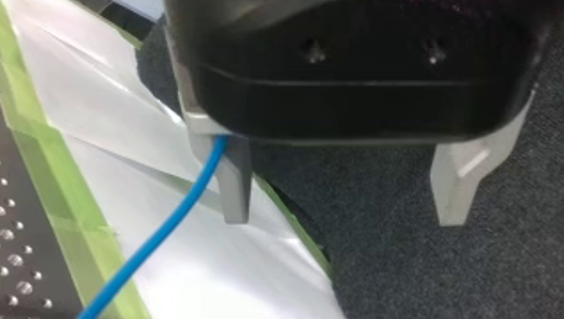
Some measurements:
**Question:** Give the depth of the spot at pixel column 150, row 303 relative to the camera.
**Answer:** 36.5 cm

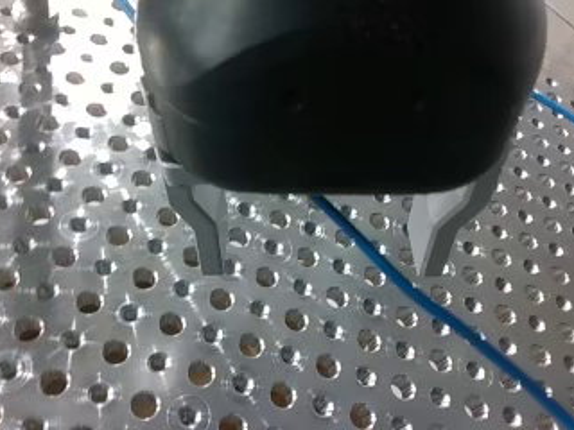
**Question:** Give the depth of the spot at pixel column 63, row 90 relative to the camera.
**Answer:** 23.2 cm

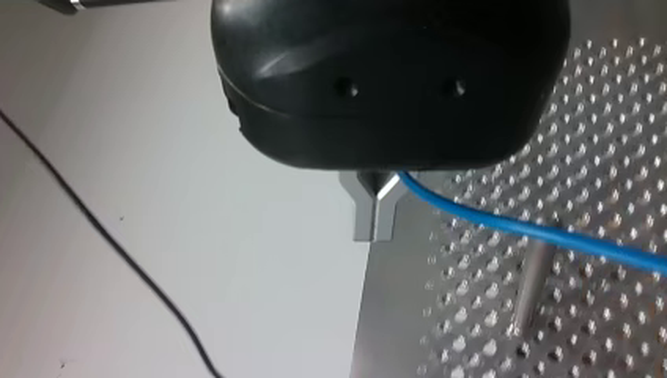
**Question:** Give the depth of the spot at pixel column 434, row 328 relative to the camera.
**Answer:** 33.5 cm

